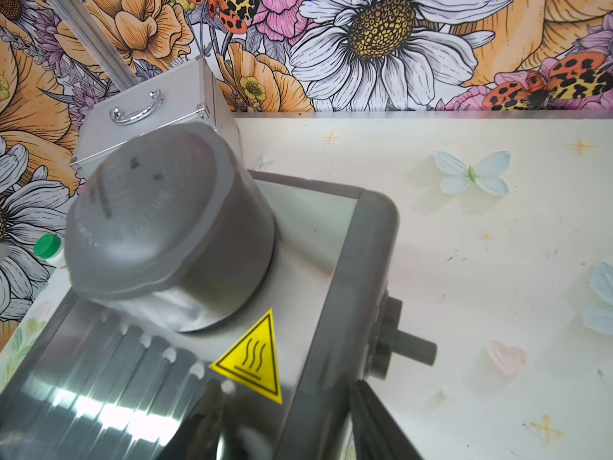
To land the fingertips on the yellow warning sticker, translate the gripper 1.3 cm to the left, 0.3 cm up and 1.2 cm forward.
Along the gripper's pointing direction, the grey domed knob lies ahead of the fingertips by 1.6 cm.
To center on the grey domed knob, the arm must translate left.
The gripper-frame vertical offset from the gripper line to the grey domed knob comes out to 5.7 cm up.
